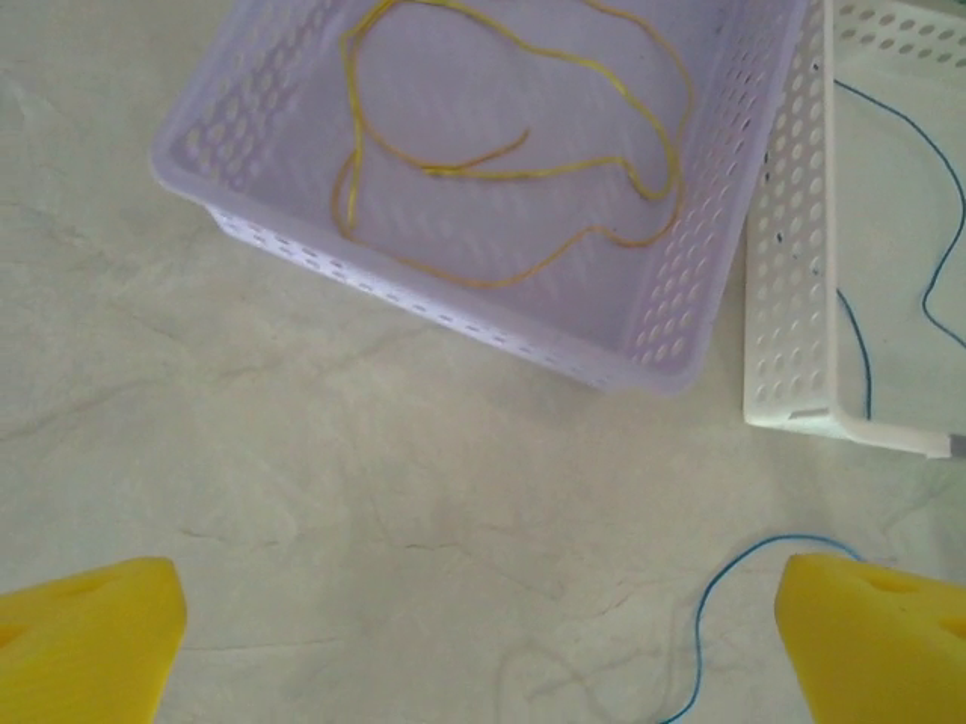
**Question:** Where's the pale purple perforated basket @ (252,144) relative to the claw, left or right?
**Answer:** Left.

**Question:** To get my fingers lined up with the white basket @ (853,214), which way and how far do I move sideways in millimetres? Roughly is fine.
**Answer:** 251 mm to the right.

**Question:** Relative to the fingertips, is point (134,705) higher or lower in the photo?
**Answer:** Lower.

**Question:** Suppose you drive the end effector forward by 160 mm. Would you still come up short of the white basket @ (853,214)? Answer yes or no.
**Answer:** Yes.

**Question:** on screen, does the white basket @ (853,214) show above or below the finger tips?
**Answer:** Above.

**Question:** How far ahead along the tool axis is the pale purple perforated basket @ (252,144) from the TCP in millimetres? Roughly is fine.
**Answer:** About 270 mm.

